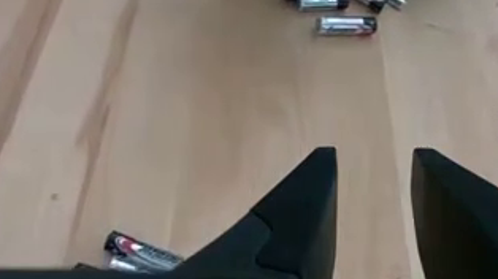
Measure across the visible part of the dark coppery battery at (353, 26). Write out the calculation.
True size: about 5.0 cm
Edge pixels: (316, 26), (376, 26)
Size in the image = 376 - 316 = 60 px
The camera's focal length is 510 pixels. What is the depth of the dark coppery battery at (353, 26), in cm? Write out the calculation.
Distance from the camera = focal length * true size / size in the image = 510 * 5.0 / 60 = 42.5 cm
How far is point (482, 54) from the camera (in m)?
0.449
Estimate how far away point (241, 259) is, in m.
0.060
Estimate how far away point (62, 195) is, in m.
0.270
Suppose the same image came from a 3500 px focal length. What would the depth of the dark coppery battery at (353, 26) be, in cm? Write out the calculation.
Distance from the camera = focal length * true size / size in the image = 3500 * 5.0 / 60 = 291.7 cm
